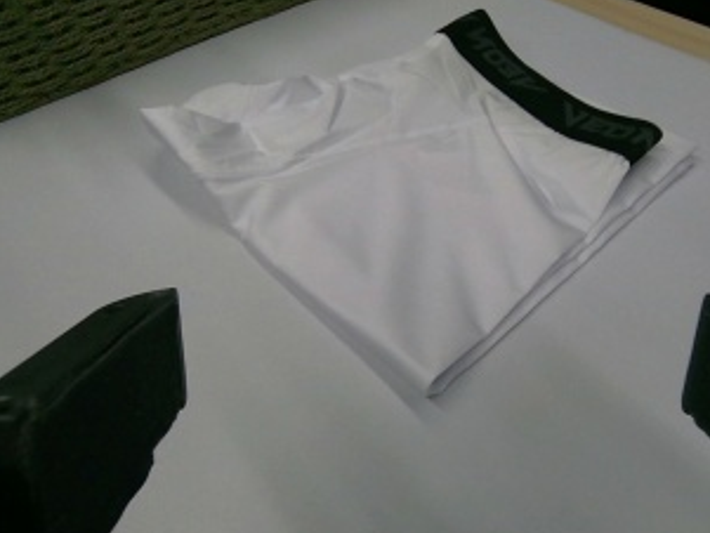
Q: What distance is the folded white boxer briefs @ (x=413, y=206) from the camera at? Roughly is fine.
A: Approximately 26 cm
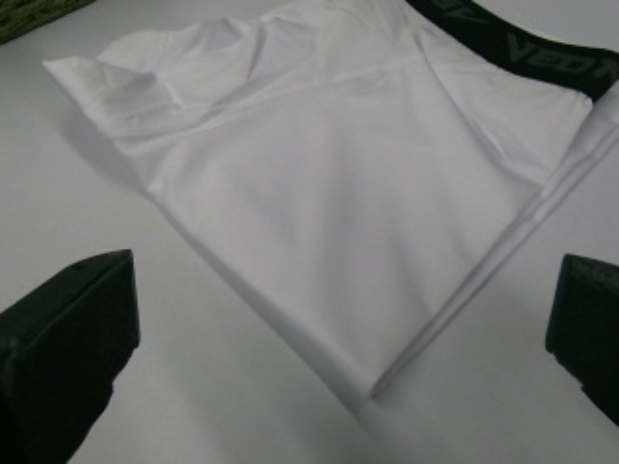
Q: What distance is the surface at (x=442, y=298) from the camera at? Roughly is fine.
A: Approximately 16 cm
